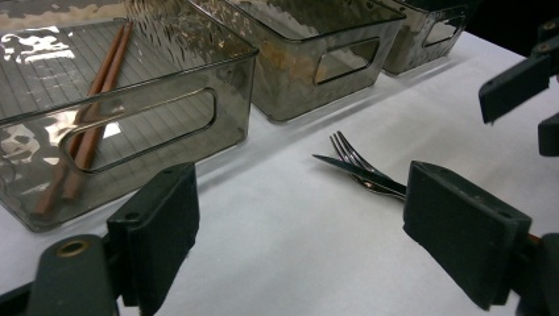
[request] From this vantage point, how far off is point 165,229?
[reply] 7.1 cm
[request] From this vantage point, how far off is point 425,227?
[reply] 8.7 cm
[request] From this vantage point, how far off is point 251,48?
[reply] 18.3 cm
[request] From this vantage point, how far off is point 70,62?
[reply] 27.1 cm
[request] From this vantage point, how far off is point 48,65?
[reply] 26.4 cm
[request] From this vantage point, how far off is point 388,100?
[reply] 30.6 cm
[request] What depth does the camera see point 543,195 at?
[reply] 23.7 cm
